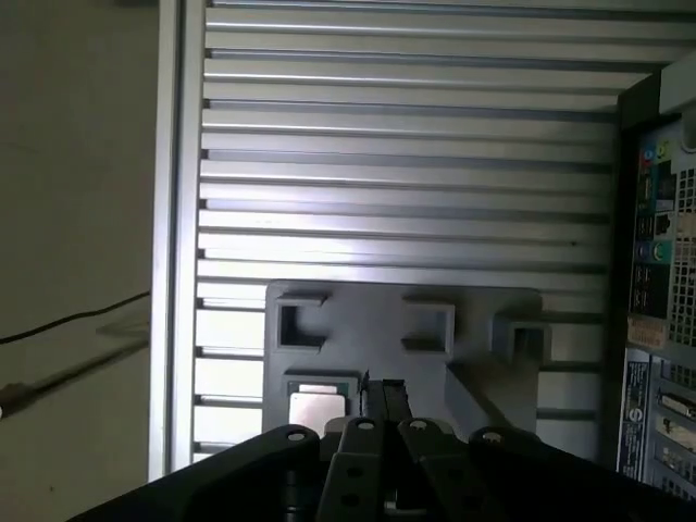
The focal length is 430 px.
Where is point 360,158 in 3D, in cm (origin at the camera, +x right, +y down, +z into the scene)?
(0.9, -8.5, 34.0)

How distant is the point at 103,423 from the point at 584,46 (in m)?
1.390

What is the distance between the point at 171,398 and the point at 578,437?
33.3 cm

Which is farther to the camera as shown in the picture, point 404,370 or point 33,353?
point 33,353

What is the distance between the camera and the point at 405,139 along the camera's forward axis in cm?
33.8

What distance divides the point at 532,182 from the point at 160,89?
30.4cm

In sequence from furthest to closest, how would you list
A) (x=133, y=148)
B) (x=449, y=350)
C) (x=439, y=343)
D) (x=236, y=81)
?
(x=133, y=148), (x=236, y=81), (x=439, y=343), (x=449, y=350)

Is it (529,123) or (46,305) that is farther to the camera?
(46,305)

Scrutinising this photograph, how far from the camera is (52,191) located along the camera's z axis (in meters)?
1.174

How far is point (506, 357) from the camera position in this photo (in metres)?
0.303

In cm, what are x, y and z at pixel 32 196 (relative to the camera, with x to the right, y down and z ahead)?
(-87.5, -19.3, 117.3)

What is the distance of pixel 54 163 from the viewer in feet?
3.846

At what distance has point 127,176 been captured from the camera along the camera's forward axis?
1.175 m

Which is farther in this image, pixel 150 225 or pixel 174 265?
pixel 150 225

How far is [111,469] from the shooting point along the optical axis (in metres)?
1.218

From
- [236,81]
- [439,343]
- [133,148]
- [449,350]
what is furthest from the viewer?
[133,148]

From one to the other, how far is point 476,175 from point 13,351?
54.63 inches

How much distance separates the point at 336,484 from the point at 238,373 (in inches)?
11.08

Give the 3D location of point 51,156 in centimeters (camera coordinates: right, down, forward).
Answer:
(-82.0, -30.4, 117.2)

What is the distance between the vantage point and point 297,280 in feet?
1.120

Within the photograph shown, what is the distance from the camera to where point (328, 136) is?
0.339m

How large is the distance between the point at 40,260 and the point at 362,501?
139.8 centimetres

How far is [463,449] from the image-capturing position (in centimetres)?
9.9
